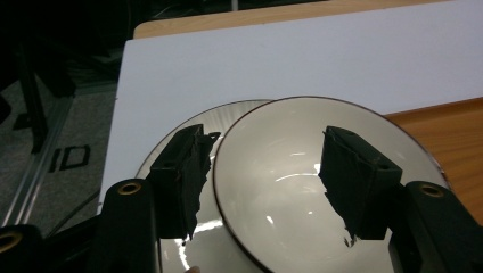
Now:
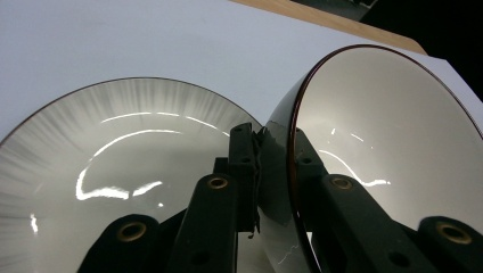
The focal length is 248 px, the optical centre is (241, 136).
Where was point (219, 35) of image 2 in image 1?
[279, 53]
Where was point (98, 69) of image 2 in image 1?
[188, 111]
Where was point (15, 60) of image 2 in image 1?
[134, 120]
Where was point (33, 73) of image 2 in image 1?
[145, 126]
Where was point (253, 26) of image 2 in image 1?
[310, 35]
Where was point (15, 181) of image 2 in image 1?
hidden
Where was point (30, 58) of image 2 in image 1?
[142, 116]
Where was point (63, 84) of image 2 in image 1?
[165, 129]
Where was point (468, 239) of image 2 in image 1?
on the gripper
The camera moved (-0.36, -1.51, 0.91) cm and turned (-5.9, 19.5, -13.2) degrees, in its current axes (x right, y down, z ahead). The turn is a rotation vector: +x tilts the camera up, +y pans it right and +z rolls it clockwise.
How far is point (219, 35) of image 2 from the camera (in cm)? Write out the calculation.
In image 1: (279, 53)
Lens distortion: small
With the camera's turn undone = (279, 53) rotated by (5.9, -19.5, 13.2) degrees = (216, 26)
Disparity in y = 26 - 35 = -9 px, too small to triangulate
Depth by eye ≈ 29.9 cm
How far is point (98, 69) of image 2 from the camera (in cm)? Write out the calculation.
In image 1: (188, 111)
Lens distortion: small
With the camera's turn undone = (188, 111) rotated by (5.9, -19.5, 13.2) degrees = (99, 55)
Disparity in y = 55 - 69 = -14 px
Pixels from centre = 55 - 136 = -81 px
Depth = (focal length · move down - pixels from centre · move ahead) / disparity = (248 · (-1.51) - (-81) · 0.91) / (-14) = (-374.48 - (-73.71)) / (-14) = -300.77 / (-14) = 21.5 cm
